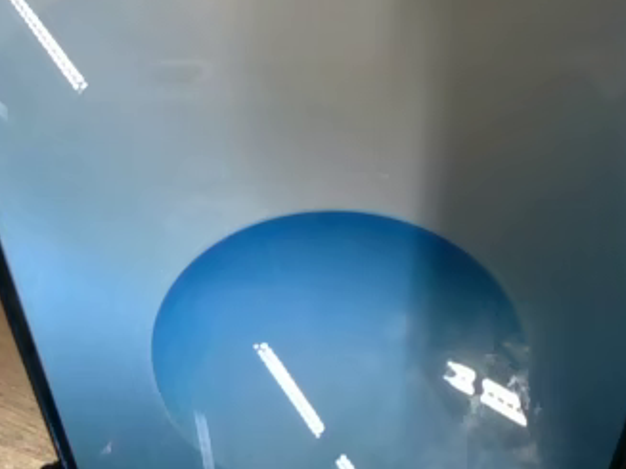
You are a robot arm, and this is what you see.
Operator: in the picture how much farther away the spot at pixel (8, 408) is than the spot at pixel (67, 125)
Robot: About 254 mm.
Operator: Estimate how far from the lens the spot at pixel (316, 295) is.
Robot: Roughly 74 mm from the viewpoint.
Operator: Find the depth of the spot at pixel (429, 324).
Robot: Roughly 74 mm.
